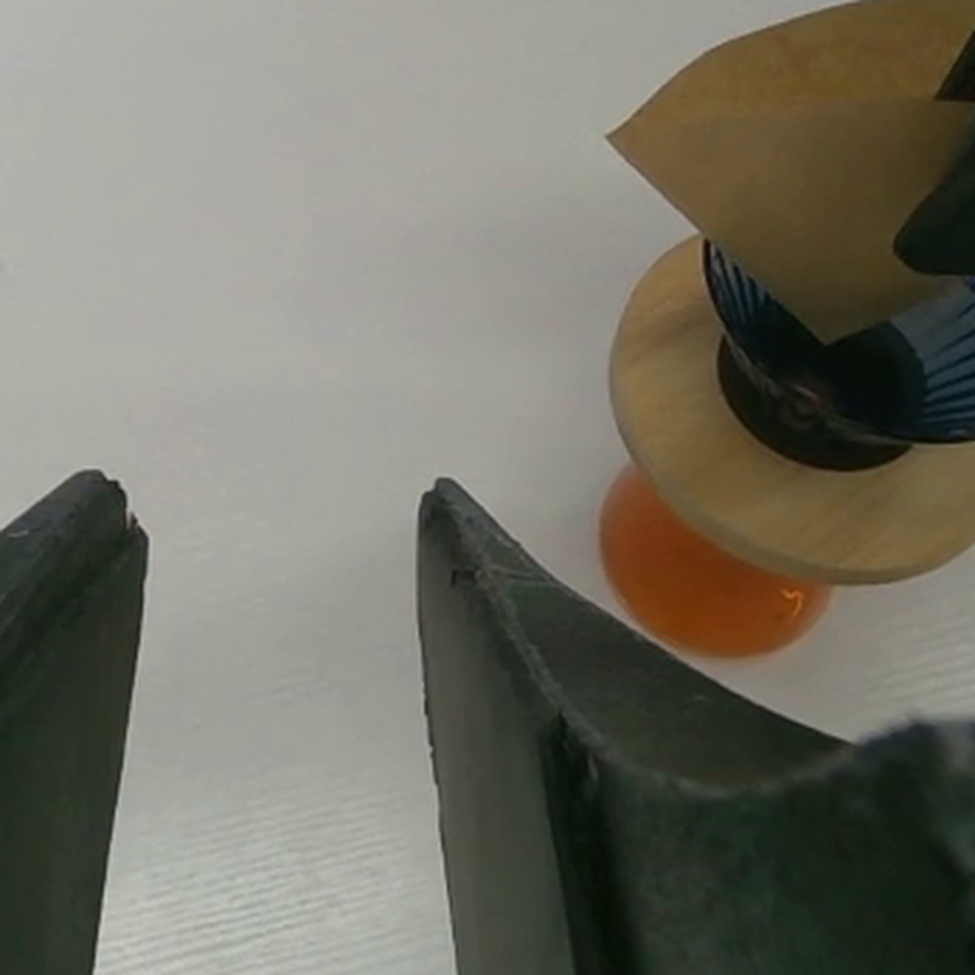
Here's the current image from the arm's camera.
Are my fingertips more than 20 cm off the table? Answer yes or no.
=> Yes.
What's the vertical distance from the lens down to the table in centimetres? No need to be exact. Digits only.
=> 45
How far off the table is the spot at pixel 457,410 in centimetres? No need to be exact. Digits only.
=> 0
